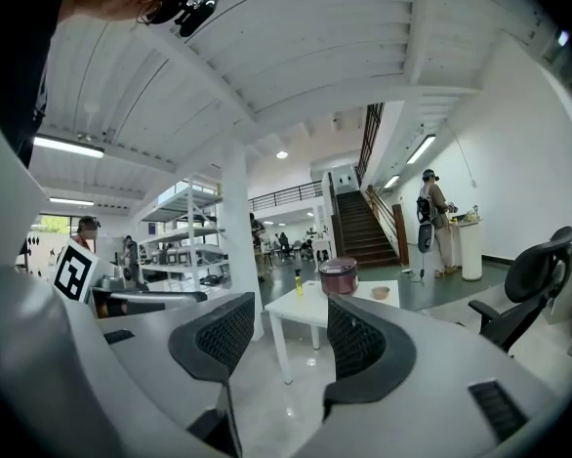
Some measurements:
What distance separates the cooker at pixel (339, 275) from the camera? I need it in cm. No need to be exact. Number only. 83
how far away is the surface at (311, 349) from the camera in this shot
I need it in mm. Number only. 1354
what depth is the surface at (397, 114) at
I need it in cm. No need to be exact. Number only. 144
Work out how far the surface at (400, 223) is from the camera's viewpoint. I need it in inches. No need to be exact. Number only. 101
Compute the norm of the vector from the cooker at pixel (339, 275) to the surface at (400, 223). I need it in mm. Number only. 2714
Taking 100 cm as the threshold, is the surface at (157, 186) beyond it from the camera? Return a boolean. true
